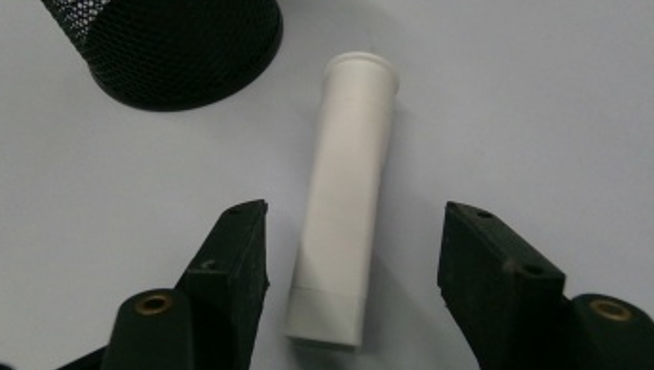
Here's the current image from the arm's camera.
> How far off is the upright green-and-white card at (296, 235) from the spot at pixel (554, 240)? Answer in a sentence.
This photo doesn't show any upright green-and-white card.
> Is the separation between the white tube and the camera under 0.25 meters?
yes
